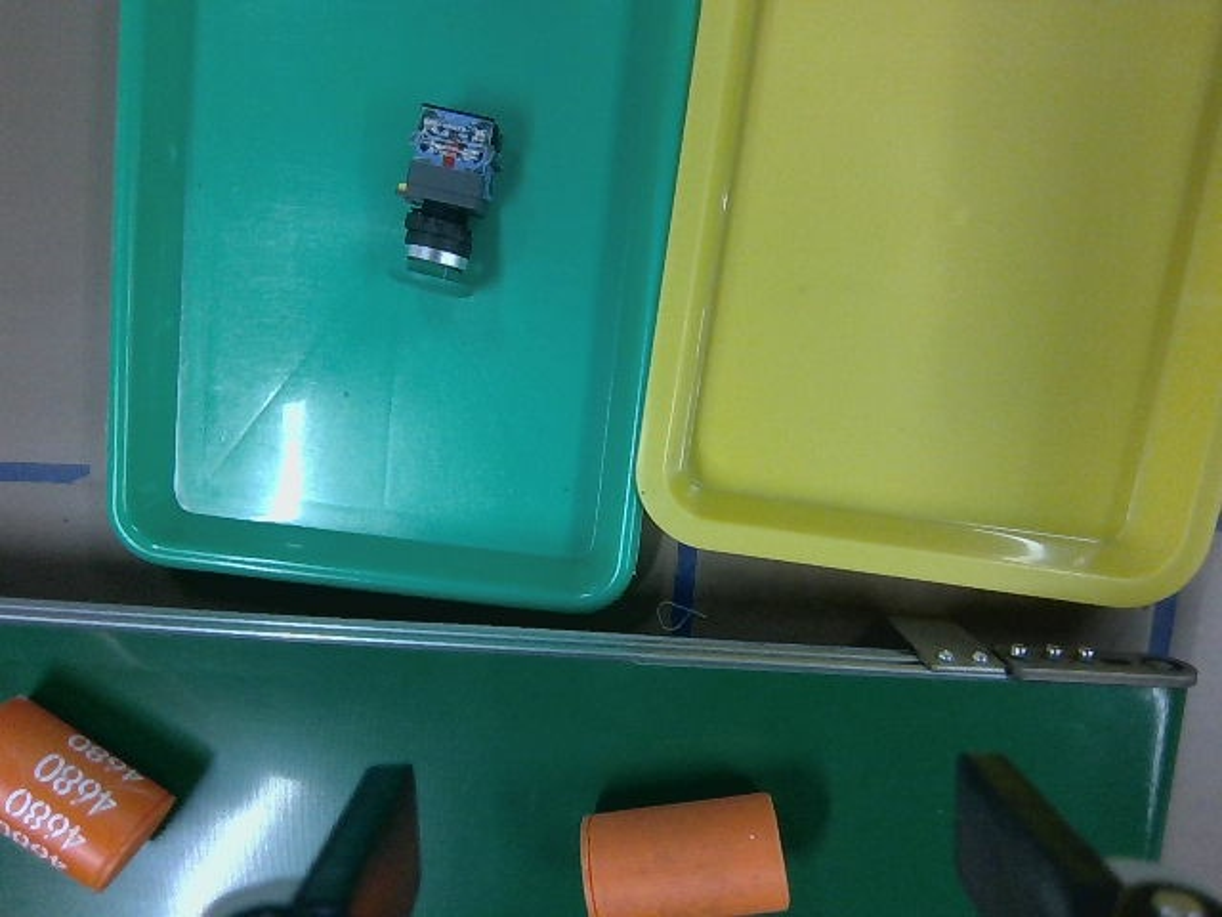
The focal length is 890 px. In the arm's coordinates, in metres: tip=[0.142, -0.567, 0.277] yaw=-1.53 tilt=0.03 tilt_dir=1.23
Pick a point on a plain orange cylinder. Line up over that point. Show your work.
Plain orange cylinder: at (707, 858)
Where the gripper would land: (661, 536)
Error right in the picture ≈ 0.016 m
Error up in the picture ≈ -0.123 m
Picture right, in the arm's axes = (cos(yaw), sin(yaw)) = (cos(-1.53), sin(-1.53)) = (0.041, -0.999)
Picture up, in the arm's axes = (-sin(yaw), cos(yaw)) = (0.999, 0.041)
Move = error right * picture right + error up * picture up = 0.016 * (0.041, -0.999) + (-0.123) * (0.999, 0.041) = (-0.122, -0.021) m
New position = tip + move = (0.142, -0.567) + (-0.122, -0.021) = (0.020, -0.588) m
Distance to move = sqrt((-0.122)^2 + (-0.021)^2) = 0.124 m
Lined up already (within 0.02 m)? 0.124 >= 0.02, so no
